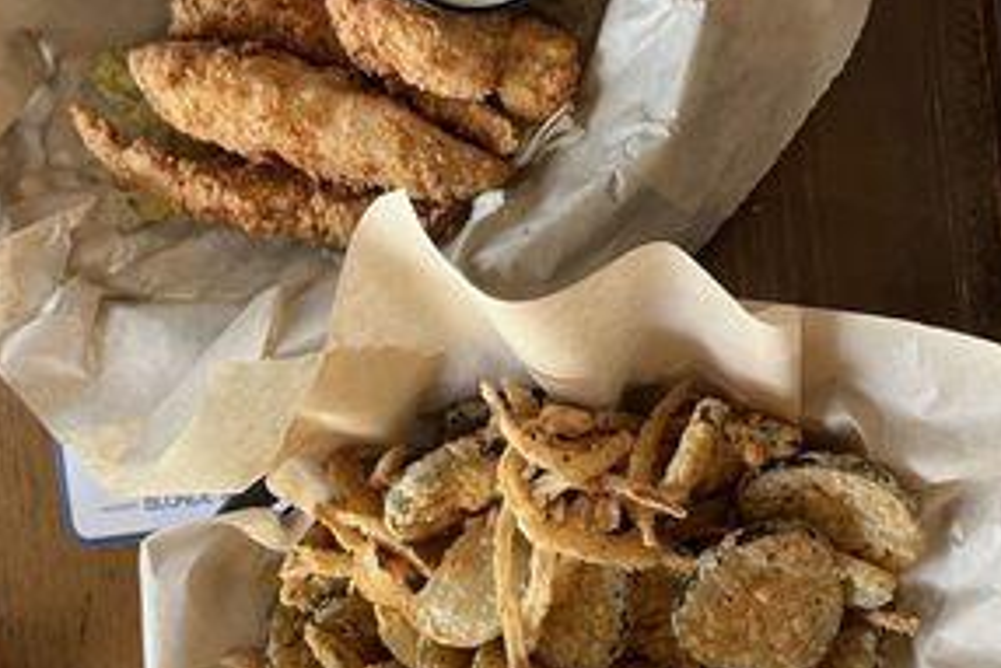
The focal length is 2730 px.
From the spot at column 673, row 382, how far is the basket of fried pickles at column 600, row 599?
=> Around 0.069 metres
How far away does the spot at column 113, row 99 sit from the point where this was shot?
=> Around 0.875 metres
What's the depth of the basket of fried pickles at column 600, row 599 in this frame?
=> Around 0.810 metres
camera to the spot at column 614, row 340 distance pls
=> Around 0.790 metres
